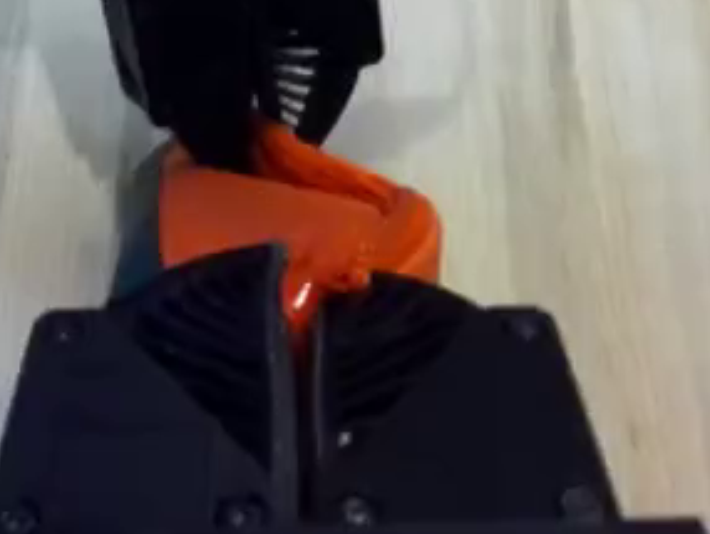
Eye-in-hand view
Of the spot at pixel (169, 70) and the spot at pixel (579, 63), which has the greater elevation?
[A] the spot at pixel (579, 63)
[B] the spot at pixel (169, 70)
[B] the spot at pixel (169, 70)

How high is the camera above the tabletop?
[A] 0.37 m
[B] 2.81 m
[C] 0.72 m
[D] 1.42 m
[A] 0.37 m

